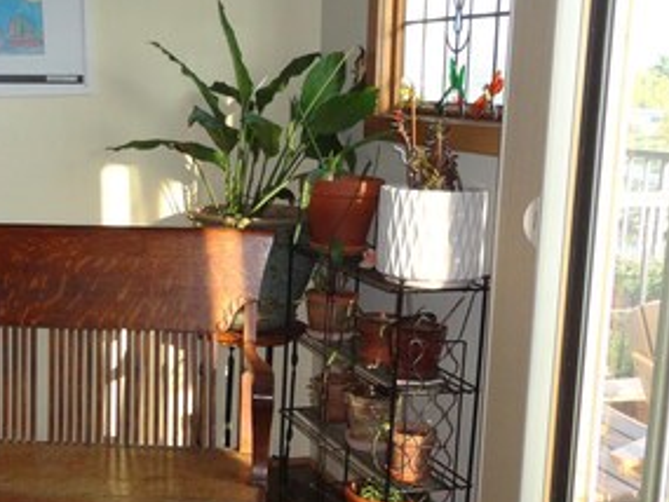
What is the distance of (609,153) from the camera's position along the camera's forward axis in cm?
218

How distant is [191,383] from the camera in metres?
2.75

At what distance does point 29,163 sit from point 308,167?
36.7 inches

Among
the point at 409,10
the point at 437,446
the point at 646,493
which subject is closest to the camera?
the point at 646,493

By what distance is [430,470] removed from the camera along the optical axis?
2491mm

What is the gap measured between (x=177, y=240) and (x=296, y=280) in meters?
0.46

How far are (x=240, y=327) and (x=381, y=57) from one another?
36.8 inches

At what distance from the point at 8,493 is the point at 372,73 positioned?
5.33 ft

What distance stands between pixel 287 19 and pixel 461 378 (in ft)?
4.99

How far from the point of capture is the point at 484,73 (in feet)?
8.90

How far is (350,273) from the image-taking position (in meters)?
2.58

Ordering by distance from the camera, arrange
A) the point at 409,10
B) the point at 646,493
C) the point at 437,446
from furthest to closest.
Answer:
1. the point at 409,10
2. the point at 437,446
3. the point at 646,493

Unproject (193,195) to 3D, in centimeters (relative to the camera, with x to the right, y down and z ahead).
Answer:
(-47, -18, 341)

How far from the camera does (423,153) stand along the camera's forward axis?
241 cm

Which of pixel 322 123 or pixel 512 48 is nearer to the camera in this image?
pixel 512 48

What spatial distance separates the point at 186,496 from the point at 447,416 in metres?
0.74

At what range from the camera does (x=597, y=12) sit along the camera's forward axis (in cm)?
214

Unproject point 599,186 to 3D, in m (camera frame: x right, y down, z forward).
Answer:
(0.52, -0.12, 2.19)

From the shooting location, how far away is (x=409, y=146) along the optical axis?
2.44 meters

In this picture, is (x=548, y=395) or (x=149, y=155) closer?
(x=548, y=395)

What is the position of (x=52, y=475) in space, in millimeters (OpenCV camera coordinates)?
(-684, 545, 2432)

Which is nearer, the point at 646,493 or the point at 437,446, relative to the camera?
the point at 646,493

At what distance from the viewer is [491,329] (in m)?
2.26
